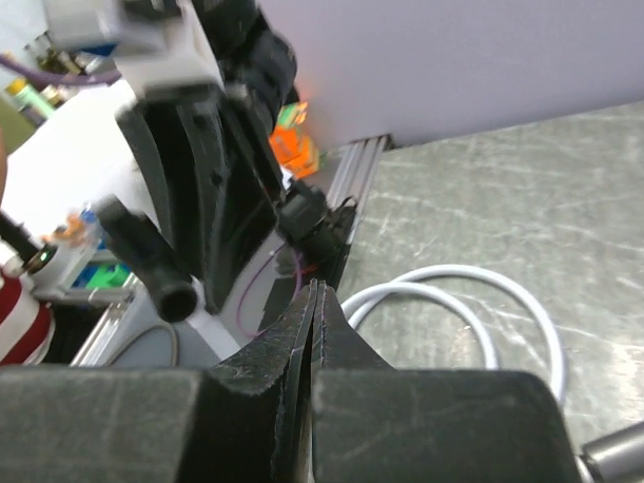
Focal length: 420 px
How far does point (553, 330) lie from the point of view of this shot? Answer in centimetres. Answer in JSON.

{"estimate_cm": 44.1}

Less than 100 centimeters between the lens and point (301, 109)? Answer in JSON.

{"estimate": true}

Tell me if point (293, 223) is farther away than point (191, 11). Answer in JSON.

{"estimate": true}

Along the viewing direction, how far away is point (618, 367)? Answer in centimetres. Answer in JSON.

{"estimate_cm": 39.9}

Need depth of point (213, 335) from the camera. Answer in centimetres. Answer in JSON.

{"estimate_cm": 25.7}

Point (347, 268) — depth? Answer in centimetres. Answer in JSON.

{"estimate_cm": 66.4}

